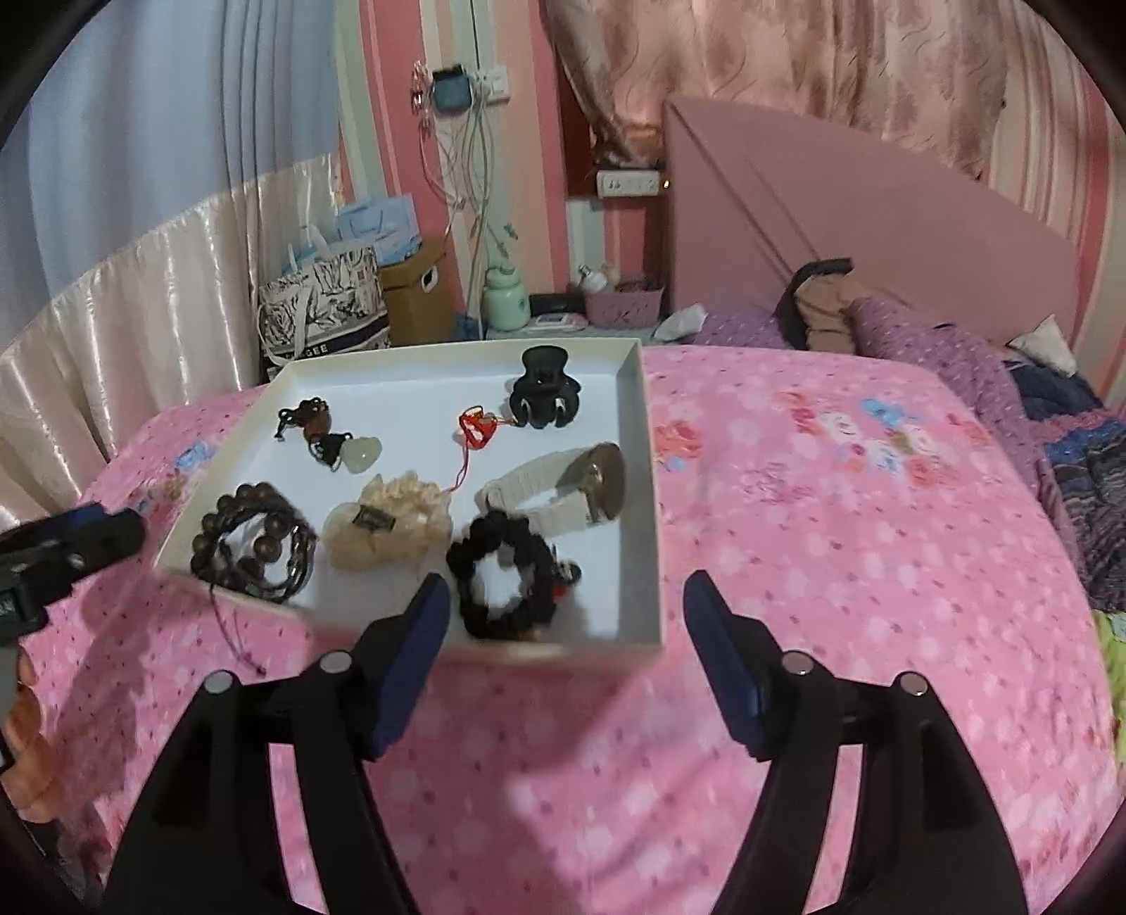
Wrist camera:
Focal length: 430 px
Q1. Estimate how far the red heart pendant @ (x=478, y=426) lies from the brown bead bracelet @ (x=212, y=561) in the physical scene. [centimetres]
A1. Measured point to point, the brown bead bracelet @ (x=212, y=561) and the red heart pendant @ (x=478, y=426) are 22.5 cm apart.

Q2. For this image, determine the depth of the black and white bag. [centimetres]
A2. From where the picture was taken, the black and white bag is about 66.0 cm away.

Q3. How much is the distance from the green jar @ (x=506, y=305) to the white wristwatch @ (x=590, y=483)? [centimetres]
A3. The vector from the green jar @ (x=506, y=305) to the white wristwatch @ (x=590, y=483) has a length of 90.5 cm.

